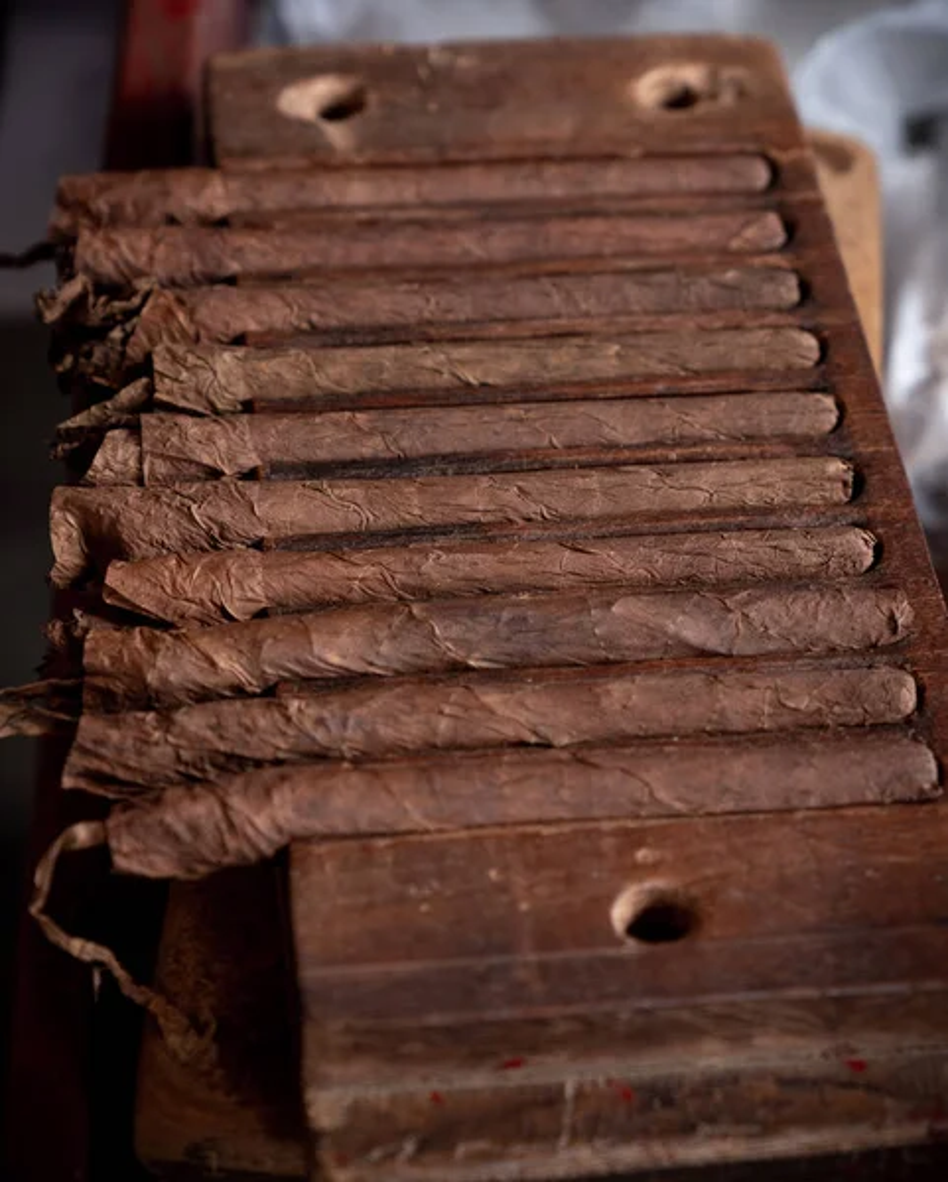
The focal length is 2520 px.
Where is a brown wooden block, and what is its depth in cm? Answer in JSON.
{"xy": [497, 101], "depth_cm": 59.3}
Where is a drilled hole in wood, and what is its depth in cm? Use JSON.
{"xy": [686, 87], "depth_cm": 60.5}
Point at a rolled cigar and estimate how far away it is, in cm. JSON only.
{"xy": [464, 804], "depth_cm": 47.8}
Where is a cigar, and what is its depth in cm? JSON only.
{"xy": [472, 720], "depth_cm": 48.7}
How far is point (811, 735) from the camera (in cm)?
48.9
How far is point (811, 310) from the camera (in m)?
0.555
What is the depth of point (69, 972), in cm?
52.6
